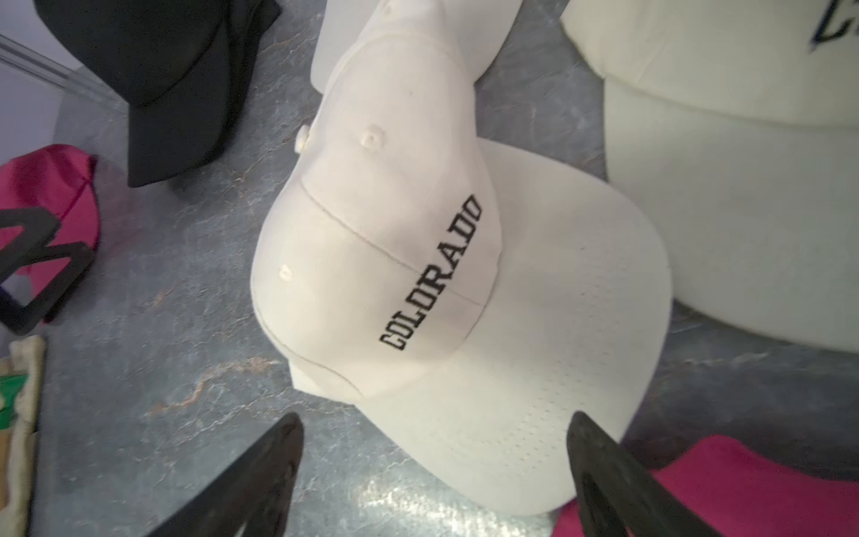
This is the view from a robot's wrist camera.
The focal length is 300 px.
What distance along the pointing axis separates the jaws from the black fabric baseball cap in millimeters? Number only.
261
can u tell if the black fabric baseball cap is left or right of gripper
left
